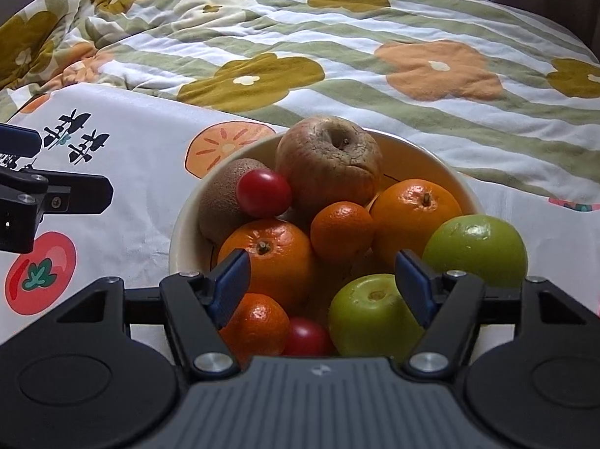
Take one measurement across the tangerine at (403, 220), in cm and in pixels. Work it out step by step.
Real span ≈ 5.6 cm
Opposite edges: (373, 252), (439, 185)
Span in the image = √((439 - 373)² + (252 - 185)²) = 94 px
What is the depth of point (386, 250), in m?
0.201
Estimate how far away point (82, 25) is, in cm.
93.9
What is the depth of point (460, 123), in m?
0.620
